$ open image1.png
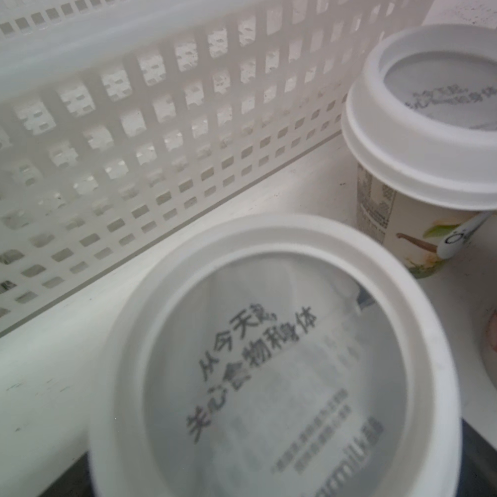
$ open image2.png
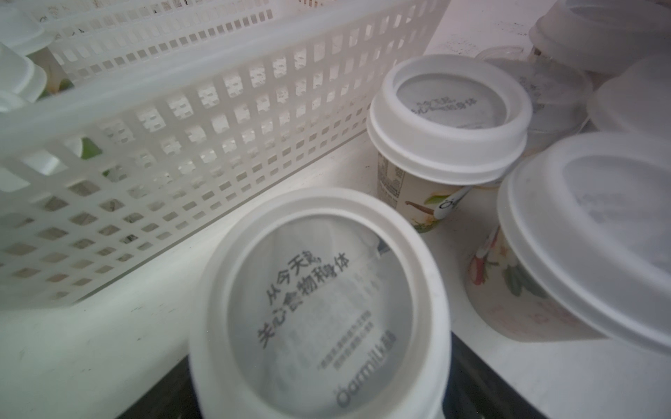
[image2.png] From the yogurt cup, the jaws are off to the left as seen in the photo.
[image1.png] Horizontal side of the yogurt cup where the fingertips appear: left
